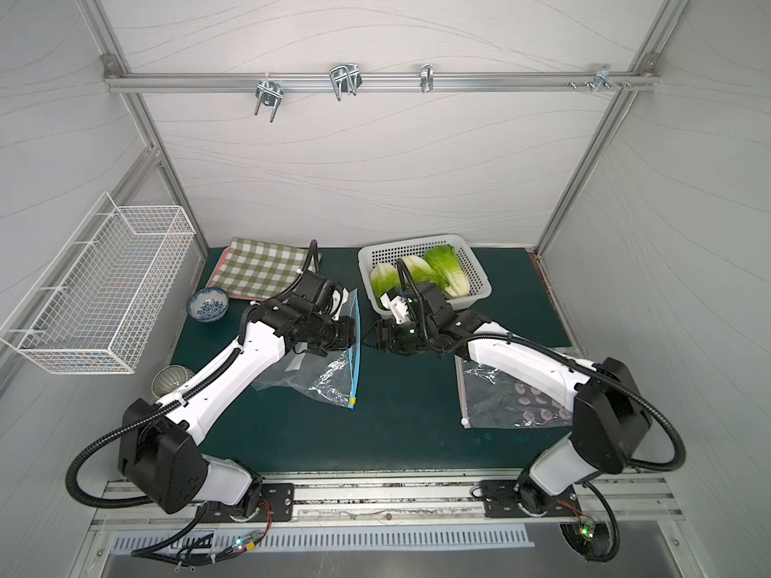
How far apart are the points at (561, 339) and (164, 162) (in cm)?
122.6
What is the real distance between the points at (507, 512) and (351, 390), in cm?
41.1
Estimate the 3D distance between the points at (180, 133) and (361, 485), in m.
0.988
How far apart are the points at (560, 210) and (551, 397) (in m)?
0.812
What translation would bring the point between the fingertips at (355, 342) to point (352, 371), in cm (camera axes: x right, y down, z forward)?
-0.5, 5.9, -2.1
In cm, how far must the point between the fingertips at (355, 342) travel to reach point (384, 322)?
10.0
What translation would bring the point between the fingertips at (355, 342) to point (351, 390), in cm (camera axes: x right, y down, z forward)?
-0.8, 9.8, -3.1
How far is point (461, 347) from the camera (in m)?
0.603
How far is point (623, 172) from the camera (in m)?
0.892
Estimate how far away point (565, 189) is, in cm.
107.7
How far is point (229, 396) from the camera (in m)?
0.472
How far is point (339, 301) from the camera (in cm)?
66.2
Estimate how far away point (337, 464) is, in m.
0.805
